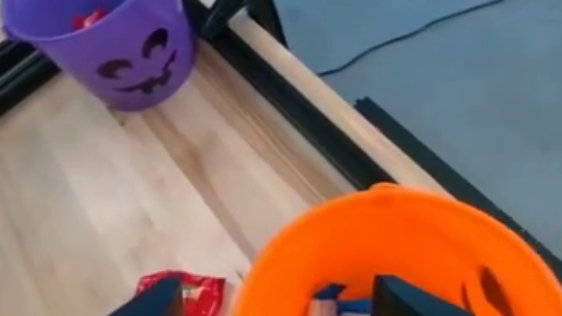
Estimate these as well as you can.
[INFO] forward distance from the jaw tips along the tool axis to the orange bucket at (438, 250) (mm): 147
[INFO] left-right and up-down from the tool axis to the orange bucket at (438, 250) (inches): right by 4, down by 2
